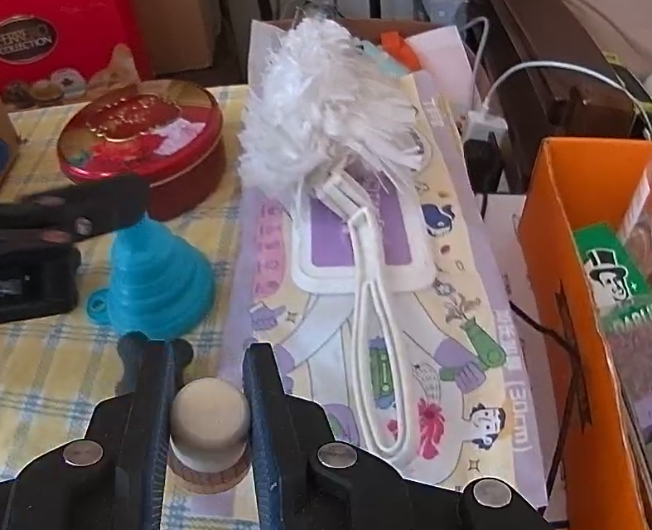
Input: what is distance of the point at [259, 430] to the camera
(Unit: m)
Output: 0.093
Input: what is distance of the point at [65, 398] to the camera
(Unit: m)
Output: 0.230
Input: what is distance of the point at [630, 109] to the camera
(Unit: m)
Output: 0.419
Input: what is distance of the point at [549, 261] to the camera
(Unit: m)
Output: 0.333
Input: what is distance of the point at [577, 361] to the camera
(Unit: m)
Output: 0.271
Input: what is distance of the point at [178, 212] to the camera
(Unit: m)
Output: 0.313
